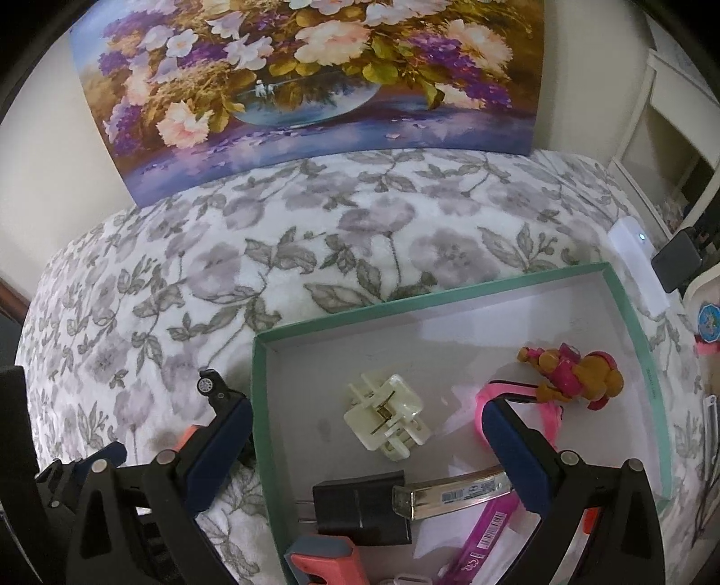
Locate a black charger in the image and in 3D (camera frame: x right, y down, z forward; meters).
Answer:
(360, 506), at (-0.002, 0.099, 0.120)

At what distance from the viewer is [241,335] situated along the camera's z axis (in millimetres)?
201

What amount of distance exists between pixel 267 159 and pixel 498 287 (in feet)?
0.992

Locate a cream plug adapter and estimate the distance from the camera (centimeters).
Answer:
[387, 416], 12.8 centimeters

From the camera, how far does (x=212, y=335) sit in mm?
204

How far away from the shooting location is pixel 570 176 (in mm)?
263

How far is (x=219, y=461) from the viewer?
0.247 feet

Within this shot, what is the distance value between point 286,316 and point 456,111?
0.292m

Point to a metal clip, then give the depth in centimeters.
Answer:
(450, 493), 10.6 centimeters

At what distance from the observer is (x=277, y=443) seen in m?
0.159

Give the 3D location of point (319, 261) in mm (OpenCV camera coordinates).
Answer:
(-37, -46, 220)

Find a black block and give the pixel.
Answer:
(680, 263)

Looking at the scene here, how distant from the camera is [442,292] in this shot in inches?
6.68

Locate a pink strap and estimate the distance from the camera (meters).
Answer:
(551,416), 0.142 meters

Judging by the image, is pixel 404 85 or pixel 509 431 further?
pixel 404 85

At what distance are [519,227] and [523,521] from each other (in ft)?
0.798

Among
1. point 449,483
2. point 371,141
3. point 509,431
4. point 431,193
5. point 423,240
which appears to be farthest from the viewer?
point 371,141

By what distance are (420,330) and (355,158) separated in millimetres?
223

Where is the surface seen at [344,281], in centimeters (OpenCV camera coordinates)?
(-1.6, -2.7, 21.2)

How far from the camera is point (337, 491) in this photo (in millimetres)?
126

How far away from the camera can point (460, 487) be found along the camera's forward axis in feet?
0.357

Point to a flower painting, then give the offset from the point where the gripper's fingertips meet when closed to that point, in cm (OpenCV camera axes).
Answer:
(293, 90), offset (-8.0, -28.6, 9.2)
